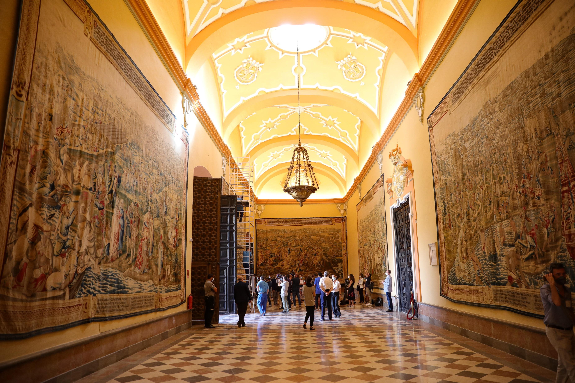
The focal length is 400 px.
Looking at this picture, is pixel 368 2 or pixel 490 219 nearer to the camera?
pixel 490 219

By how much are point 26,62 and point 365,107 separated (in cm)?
1382

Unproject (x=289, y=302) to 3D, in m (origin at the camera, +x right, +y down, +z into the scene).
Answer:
(0.07, 4.95, 17.62)

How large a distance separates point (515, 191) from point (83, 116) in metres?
6.51

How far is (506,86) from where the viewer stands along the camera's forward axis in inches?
249

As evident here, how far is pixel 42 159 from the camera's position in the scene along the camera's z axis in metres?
4.64

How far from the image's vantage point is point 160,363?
6.42 metres

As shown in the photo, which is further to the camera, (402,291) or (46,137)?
(402,291)

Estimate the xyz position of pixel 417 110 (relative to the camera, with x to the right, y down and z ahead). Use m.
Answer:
(3.69, -2.30, 11.27)

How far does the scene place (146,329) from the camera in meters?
7.91

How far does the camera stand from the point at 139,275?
299 inches

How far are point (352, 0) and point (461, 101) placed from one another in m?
4.83

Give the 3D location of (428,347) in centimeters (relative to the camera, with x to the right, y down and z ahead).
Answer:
(260, 288, 728)

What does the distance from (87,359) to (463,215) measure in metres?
7.17

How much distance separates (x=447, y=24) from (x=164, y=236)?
7914mm

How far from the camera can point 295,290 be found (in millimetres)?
17969

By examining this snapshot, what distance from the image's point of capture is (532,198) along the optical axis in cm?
561

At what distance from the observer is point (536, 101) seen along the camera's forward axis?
5523 millimetres

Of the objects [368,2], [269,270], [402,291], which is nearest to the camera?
[368,2]

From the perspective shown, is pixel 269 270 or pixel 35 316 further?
pixel 269 270

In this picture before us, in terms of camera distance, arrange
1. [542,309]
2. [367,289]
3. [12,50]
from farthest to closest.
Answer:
[367,289]
[542,309]
[12,50]

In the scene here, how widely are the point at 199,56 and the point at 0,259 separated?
8.77 meters

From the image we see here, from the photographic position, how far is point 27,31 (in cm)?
445
